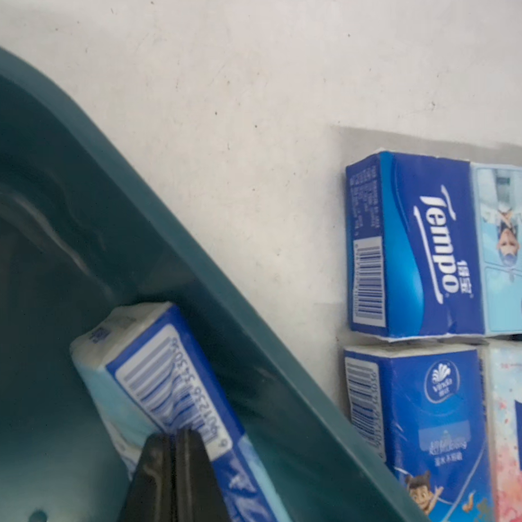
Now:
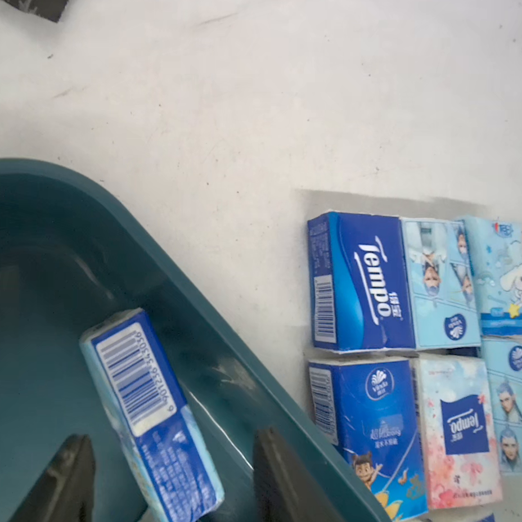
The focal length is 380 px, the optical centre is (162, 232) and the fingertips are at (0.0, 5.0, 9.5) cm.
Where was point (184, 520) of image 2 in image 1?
out of view
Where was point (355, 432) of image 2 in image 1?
[410, 446]
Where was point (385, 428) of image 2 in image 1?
[448, 439]
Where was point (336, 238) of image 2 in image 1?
[389, 187]
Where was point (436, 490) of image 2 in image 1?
[506, 515]
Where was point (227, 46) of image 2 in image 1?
out of view
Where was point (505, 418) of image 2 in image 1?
out of view
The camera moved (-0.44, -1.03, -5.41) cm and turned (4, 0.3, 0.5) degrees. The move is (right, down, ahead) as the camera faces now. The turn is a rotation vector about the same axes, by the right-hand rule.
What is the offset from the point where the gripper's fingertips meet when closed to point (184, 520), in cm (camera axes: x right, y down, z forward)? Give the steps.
Same point in image 1: out of view, so can't triangulate
Estimated depth: about 14.1 cm
Right of the camera: about 0.8 cm
Down from the camera: about 10.0 cm
Offset = (right, down, depth) - fingertips = (0.8, 10.0, 14.1) - (0.0, 5.0, 9.5) = (0.8, 5.0, 4.6) cm
Would closing now pinch that exact spot? no
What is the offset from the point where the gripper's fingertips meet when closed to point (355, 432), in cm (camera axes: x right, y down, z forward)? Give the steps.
Same point in image 1: (410, 446)
Lens distortion: small
With the camera's turn undone = (410, 446) rotated by (-4, -0.3, -0.5) degrees = (420, 479)
Disparity in x = 420 - 355 = 65 px
Pixels from centre = 420 - 162 = 258 px
Depth = (focal length * move right - pixels from centre * move ahead) / disparity = (380 * (-0.44) - 258 * (-5.41)) / 65 = (-167.2 - (-1395.78)) / 65 = 1228.58 / 65 = 18.9 cm
Right of the camera: about 9.6 cm
Down from the camera: about 9.3 cm
Offset = (right, down, depth) - fingertips = (9.6, 9.3, 18.9) - (0.0, 5.0, 9.5) = (9.6, 4.3, 9.4) cm
Would closing now pinch that exact spot? no
